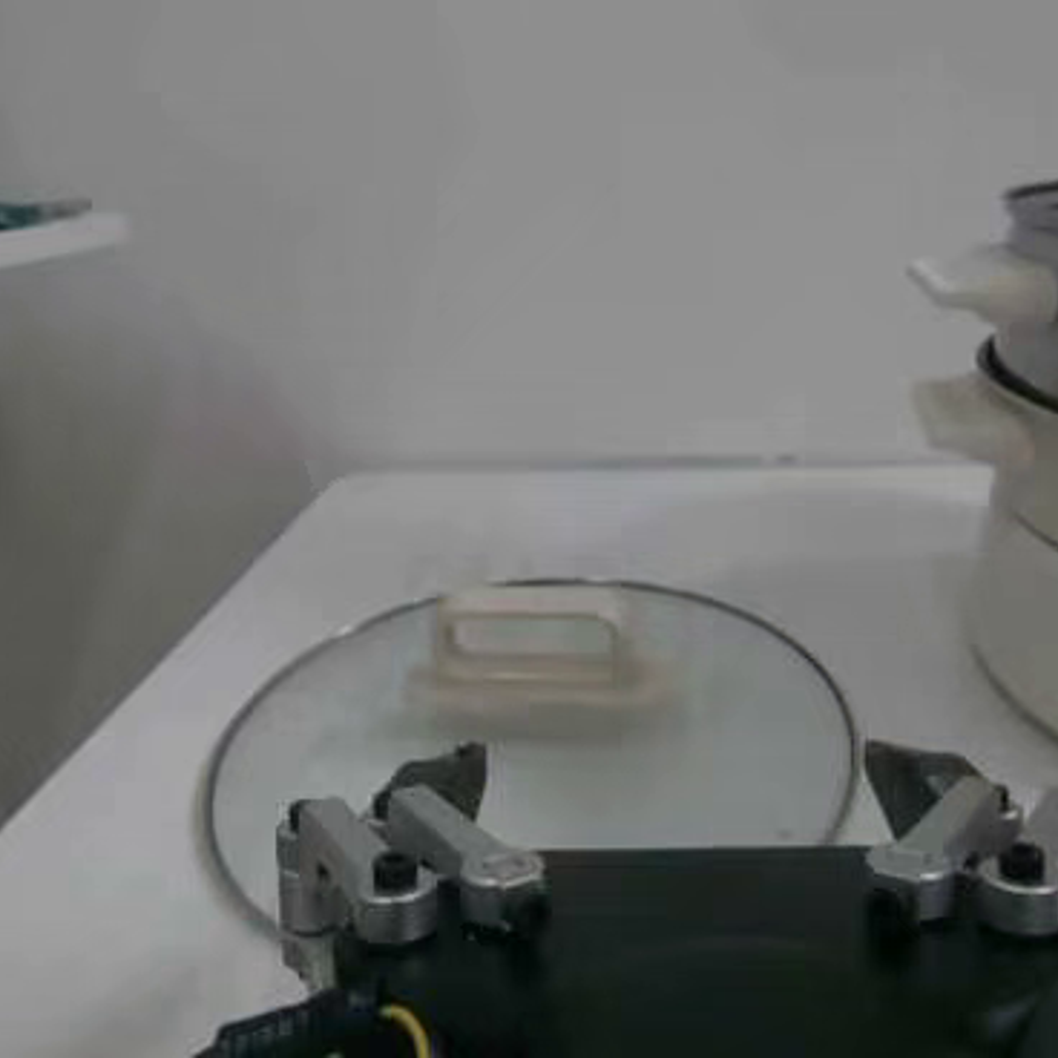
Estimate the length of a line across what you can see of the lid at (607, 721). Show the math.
Actual size ≈ 28.5 cm
Edge pixels: (207, 779), (833, 689)
Size in pixels = sqrt((833 - 207)^2 + (779 - 689)^2) = 632 px
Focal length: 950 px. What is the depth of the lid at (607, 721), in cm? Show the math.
Depth = focal length * actual size / size in pixels = 950 * 28.5 / 632 = 42.8 cm
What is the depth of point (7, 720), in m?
0.885
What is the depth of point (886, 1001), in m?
0.138
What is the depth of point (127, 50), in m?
0.649
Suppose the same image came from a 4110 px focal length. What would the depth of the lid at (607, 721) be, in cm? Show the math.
Depth = focal length * actual size / size in pixels = 4110 * 28.5 / 632 = 185.3 cm
